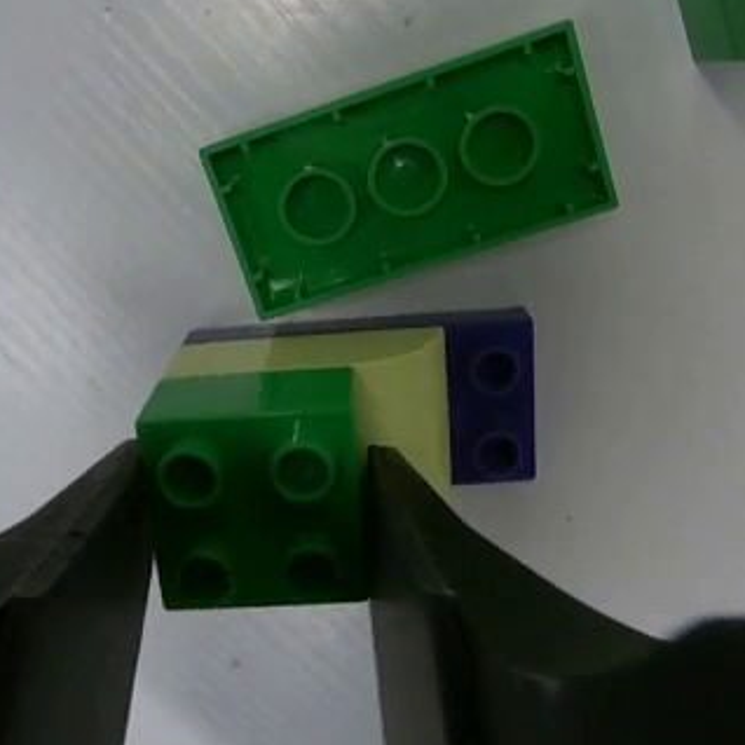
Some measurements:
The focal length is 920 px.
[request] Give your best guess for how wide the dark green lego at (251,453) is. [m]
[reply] 0.030
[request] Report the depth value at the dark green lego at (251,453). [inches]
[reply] 5.1
